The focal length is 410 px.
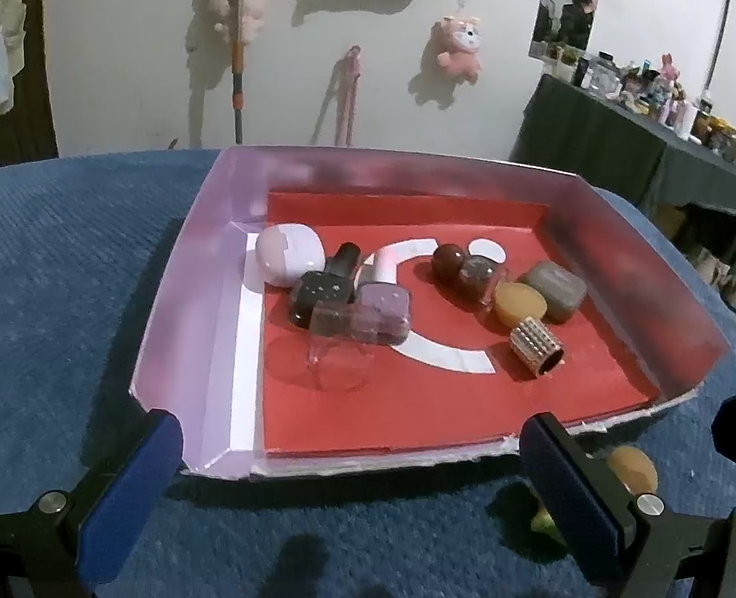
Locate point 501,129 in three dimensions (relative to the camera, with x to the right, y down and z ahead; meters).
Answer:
(0.551, -0.690, 1.526)

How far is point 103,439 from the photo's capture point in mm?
167

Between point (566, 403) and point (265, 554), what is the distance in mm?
187

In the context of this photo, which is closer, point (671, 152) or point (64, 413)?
point (64, 413)

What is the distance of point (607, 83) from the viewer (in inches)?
48.31

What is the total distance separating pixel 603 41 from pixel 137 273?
6.281 feet

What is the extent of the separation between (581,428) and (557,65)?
1672 millimetres

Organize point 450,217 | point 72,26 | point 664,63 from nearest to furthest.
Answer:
1. point 450,217
2. point 72,26
3. point 664,63

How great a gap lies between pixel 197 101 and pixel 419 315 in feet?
4.214

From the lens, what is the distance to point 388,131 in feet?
4.700

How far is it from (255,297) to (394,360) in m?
0.099

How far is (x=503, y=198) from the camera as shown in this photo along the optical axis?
1.137ft

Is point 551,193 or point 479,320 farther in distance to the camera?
point 551,193

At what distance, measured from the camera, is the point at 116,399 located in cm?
18.7

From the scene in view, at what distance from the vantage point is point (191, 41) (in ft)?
3.408

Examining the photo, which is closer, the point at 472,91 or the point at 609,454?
the point at 609,454

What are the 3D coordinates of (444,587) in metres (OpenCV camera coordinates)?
(0.034, 0.124, 0.143)

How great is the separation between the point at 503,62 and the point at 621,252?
1.389 meters

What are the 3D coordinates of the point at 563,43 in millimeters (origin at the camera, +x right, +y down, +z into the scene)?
(808, -1028, 1297)

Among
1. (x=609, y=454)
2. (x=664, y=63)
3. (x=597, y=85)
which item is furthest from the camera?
(x=664, y=63)

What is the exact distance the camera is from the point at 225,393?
0.202 metres

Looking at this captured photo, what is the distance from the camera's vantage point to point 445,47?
1215mm

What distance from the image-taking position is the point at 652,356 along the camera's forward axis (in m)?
0.254
